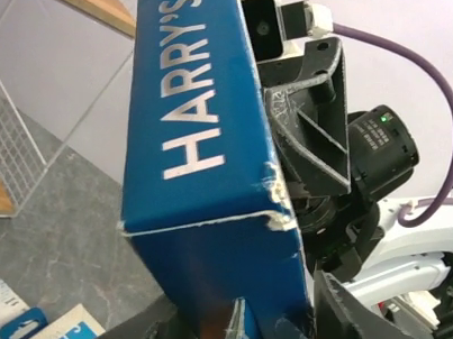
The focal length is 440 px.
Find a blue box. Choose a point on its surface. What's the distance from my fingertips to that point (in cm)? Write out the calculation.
Where the fingertips would meet: at (255, 284), depth ≈ 14.9 cm
Blue box: at (210, 221), depth ≈ 8.3 cm
Forward = object depth − fingertip depth = 8.3 − 14.9 = -6.6 cm
Right of the fingertips ≈ -0.8 cm
Down from the fingertips ≈ -2.0 cm
Total distance = √(forward² + right² + down²) = √((-6.6)² + (-0.8)² + (-2.0)²) = 6.9 cm
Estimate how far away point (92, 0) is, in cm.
34.9
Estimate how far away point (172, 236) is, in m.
0.09
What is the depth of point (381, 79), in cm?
68.8
